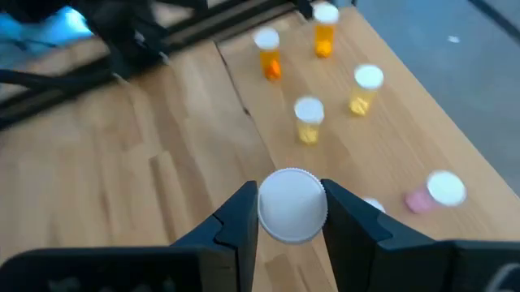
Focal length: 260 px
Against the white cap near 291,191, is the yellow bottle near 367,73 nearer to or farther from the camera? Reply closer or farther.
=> Farther.
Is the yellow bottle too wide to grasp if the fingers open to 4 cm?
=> No.
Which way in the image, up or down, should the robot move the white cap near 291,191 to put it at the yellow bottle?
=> Up.
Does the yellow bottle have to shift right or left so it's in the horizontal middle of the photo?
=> Left.
